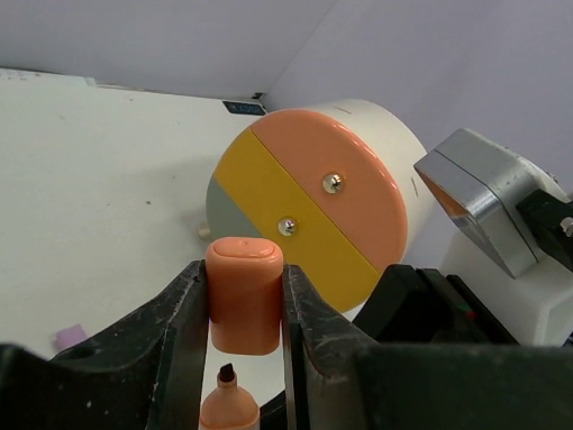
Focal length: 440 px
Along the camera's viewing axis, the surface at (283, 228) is 48cm out.
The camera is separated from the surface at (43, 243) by 44cm.
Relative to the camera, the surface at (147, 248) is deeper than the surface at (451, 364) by 49cm.
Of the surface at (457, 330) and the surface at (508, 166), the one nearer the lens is the surface at (508, 166).
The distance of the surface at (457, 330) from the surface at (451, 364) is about 14cm.
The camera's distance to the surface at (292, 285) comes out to 12cm.
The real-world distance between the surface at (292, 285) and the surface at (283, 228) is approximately 36cm.
